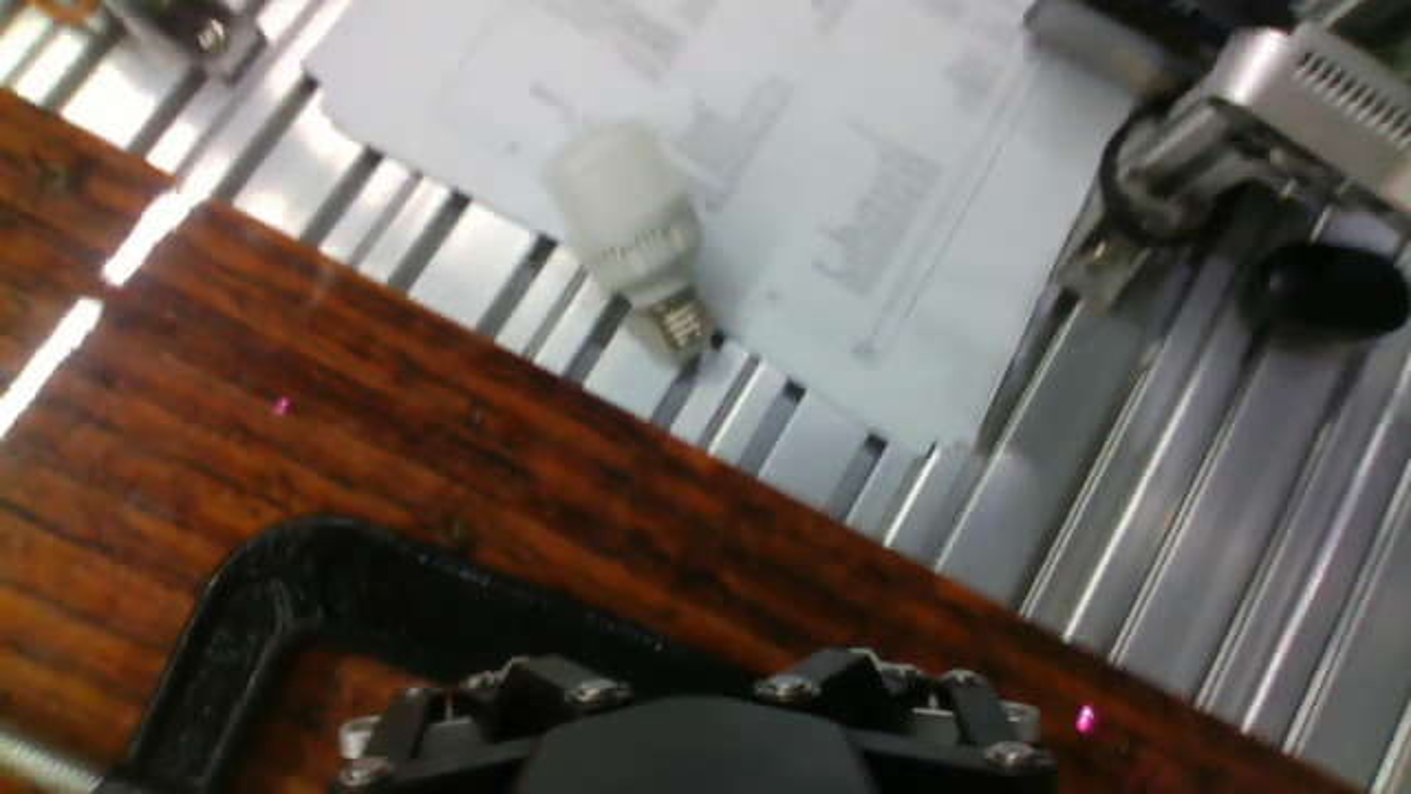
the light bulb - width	4.7 cm
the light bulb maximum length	9.5 cm
